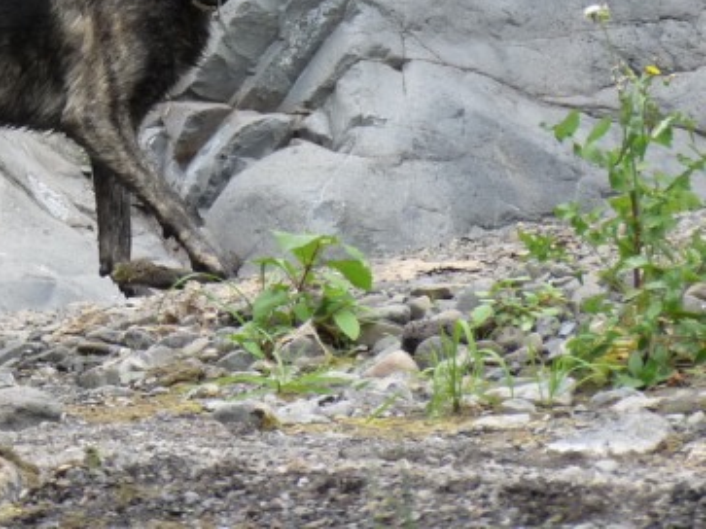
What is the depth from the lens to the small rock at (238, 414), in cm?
1495.0
